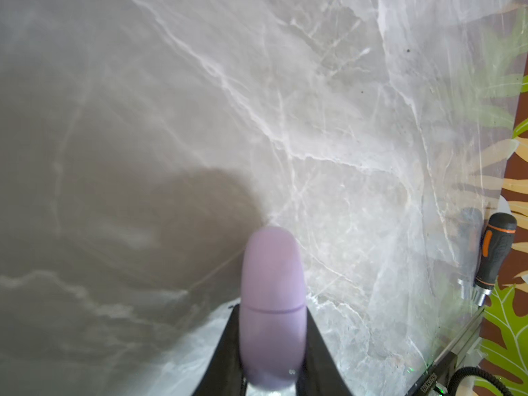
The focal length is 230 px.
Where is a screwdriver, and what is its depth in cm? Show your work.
Location: (498, 236)
Endpoints: (476, 304), (505, 213)
Apparent span = √((505 - 476)² + (304 - 213)²) = 96 px
True span ≈ 15.6 cm
Depth = focal length · true span / apparent span = 230 · 15.6 / 96 = 37.4 cm
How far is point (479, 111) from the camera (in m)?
0.284
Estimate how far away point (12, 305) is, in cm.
6.4
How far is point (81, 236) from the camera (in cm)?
7.1
